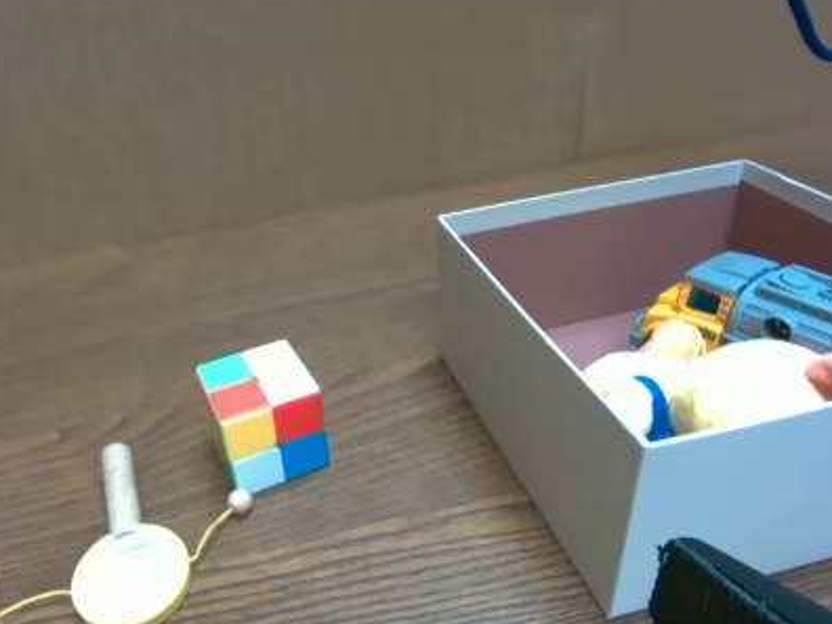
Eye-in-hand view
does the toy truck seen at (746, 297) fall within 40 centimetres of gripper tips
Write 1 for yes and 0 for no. 1
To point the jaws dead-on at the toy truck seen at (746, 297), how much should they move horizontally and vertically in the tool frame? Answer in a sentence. To line the gripper up with the toy truck seen at (746, 297) in its own frame, it should move 20.1 centimetres right and 6.0 centimetres down.
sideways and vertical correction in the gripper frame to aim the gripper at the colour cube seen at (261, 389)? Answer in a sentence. Aligning the claw with the colour cube seen at (261, 389) in the end effector's frame takes 3.0 centimetres left and 10.0 centimetres down.
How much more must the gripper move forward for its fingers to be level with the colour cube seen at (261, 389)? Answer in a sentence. Along where the gripper points, the separation between its tips and the colour cube seen at (261, 389) is 20.6 centimetres.
